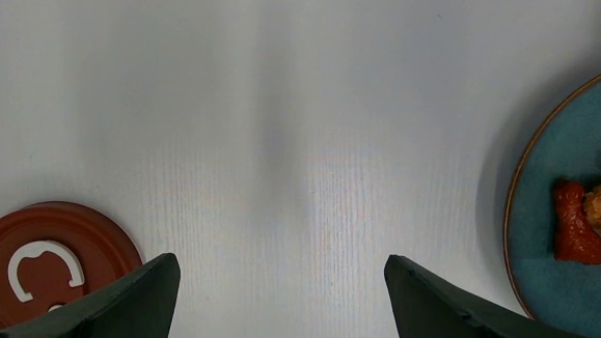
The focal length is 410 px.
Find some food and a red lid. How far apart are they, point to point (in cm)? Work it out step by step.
Food: pixel (577, 243), depth ≈ 27.4 cm
Red lid: pixel (50, 253), depth ≈ 26.7 cm
Offset in the image plane ≈ 35.6 cm
Depth offset = 27.4 - 26.7 = 0.7 cm
Total distance = √(offset in the image plane² + depth offset²) = √(35.6² + 0.7²) = 35.6 cm
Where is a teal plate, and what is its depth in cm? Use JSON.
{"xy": [573, 297], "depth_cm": 29.5}
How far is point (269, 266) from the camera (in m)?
0.294
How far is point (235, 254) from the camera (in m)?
0.291
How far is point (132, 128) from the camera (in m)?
0.272
